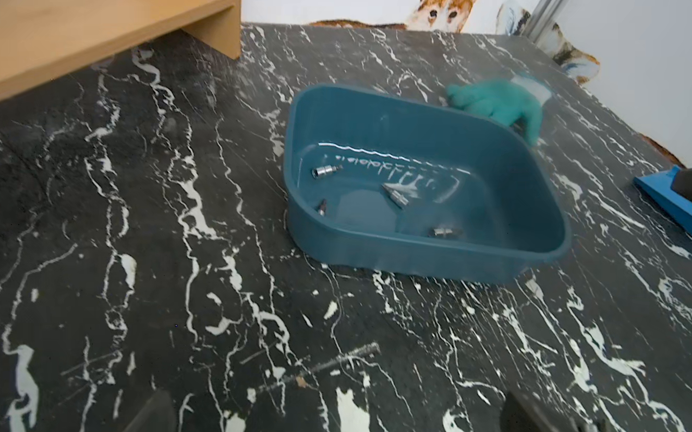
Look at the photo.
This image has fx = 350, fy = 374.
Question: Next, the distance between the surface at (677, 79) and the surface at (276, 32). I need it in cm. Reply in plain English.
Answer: The direct distance between the surface at (677, 79) and the surface at (276, 32) works out to 67 centimetres.

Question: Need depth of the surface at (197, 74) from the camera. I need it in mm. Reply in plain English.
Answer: Looking through the camera, the surface at (197, 74) is about 392 millimetres away.

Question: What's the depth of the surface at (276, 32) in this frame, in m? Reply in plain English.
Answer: The camera is separated from the surface at (276, 32) by 0.49 metres.

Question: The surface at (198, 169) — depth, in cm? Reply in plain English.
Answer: The surface at (198, 169) appears at a camera distance of 31 centimetres.

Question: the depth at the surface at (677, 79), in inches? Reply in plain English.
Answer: The distance between the lens and the surface at (677, 79) is 23 inches.

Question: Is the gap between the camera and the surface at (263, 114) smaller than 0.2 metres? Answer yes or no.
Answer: No.

